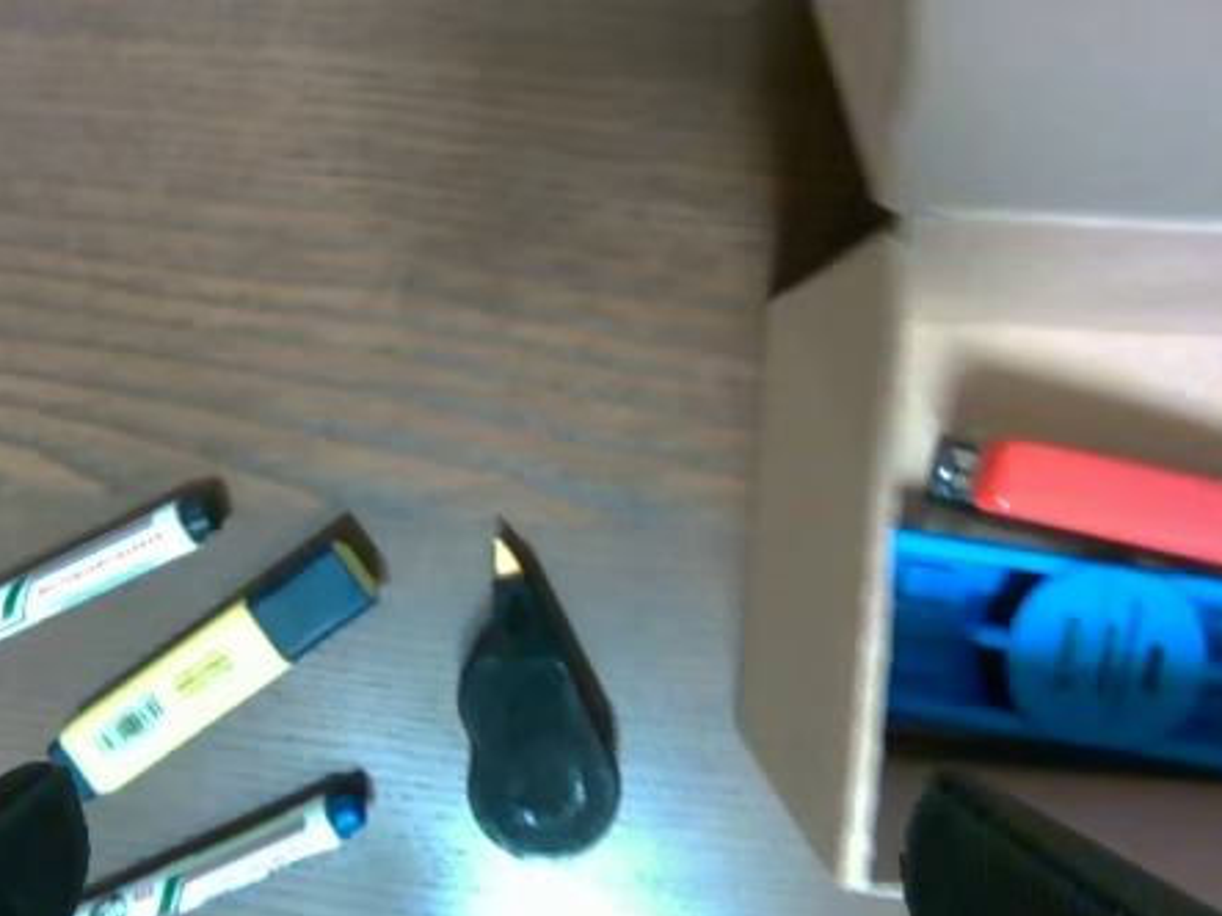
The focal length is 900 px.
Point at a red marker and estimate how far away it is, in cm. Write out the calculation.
Location: (1170, 511)
Endpoints: (1127, 545), (1145, 465)
Span in the image = √((1145 − 1127)² + (545 − 465)²) = 82 px
Physical span ≈ 2.1 cm
Depth = focal length × physical span ÷ span in the image = 900 × 2.1 ÷ 82 = 23.0 cm
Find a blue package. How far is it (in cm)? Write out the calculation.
Location: (1176, 666)
Endpoints: (1102, 749), (1127, 565)
Span in the image = √((1127 − 1102)² + (749 − 565)²) = 186 px
Physical span ≈ 5.2 cm
Depth = focal length × physical span ÷ span in the image = 900 × 5.2 ÷ 186 = 25.2 cm
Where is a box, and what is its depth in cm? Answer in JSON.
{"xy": [1102, 299], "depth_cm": 23.4}
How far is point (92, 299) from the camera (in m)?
0.282
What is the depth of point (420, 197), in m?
0.274
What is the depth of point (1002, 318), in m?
0.260
